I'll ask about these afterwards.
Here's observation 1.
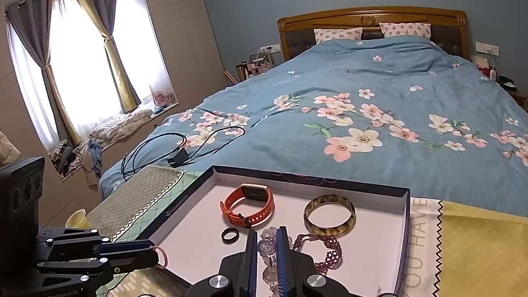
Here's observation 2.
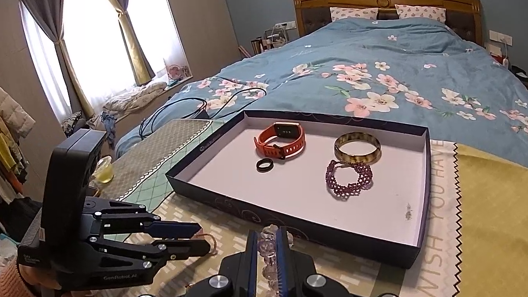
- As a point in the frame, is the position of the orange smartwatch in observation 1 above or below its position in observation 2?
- Below.
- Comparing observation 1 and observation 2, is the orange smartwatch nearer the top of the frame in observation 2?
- Yes.
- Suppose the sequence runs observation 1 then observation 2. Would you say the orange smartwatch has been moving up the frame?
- Yes.
